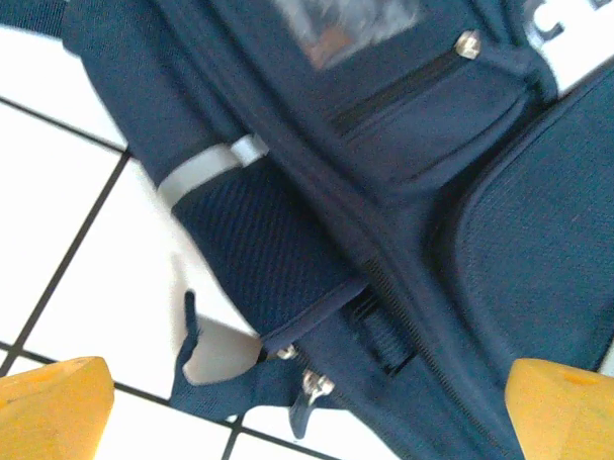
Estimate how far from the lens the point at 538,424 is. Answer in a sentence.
The point at 538,424 appears at a camera distance of 8.3 centimeters.
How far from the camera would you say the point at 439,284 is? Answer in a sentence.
The estimated depth of the point at 439,284 from the camera is 16.5 centimeters.
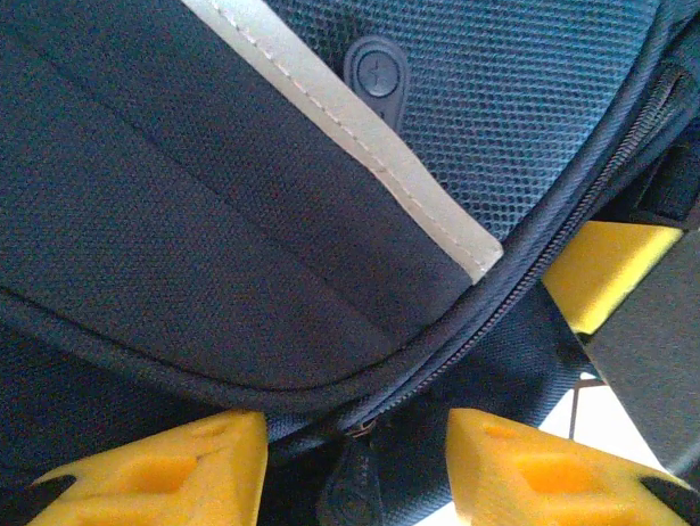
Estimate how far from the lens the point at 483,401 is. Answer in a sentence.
The point at 483,401 appears at a camera distance of 11.7 centimeters.
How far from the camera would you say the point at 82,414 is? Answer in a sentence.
The estimated depth of the point at 82,414 from the camera is 8.3 centimeters.
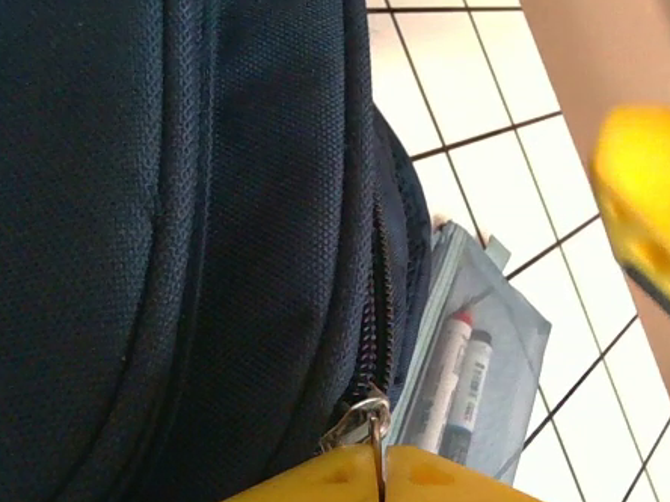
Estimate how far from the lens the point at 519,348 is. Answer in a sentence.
The point at 519,348 appears at a camera distance of 39.9 centimeters.
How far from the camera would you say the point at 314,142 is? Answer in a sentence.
The estimated depth of the point at 314,142 from the camera is 9.5 centimeters.
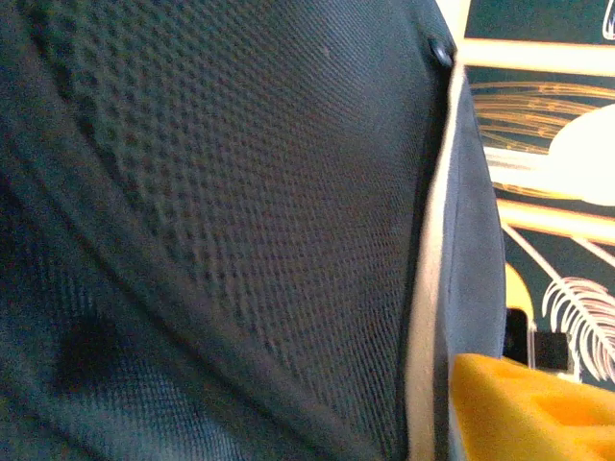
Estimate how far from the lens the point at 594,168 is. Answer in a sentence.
The point at 594,168 appears at a camera distance of 63.6 centimeters.
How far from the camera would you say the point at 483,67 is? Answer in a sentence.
The estimated depth of the point at 483,67 from the camera is 49.9 centimeters.
